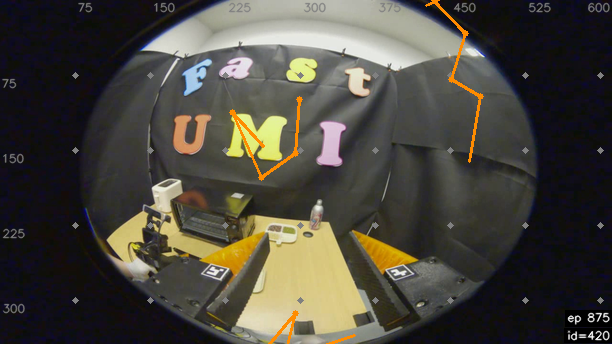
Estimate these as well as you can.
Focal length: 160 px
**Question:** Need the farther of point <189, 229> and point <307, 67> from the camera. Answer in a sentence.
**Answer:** Point <307, 67> is more distant.

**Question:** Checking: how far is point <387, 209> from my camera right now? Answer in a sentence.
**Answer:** Point <387, 209> sits about 34.3 inches away.

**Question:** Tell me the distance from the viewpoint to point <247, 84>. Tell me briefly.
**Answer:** Estimated at 30.7 inches.

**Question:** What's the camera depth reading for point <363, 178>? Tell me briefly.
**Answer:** Maybe 36.5 inches.

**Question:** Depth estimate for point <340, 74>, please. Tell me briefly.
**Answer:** About 33.0 inches from the camera.

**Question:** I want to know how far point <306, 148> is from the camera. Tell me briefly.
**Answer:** Somewhere near 34.2 inches.

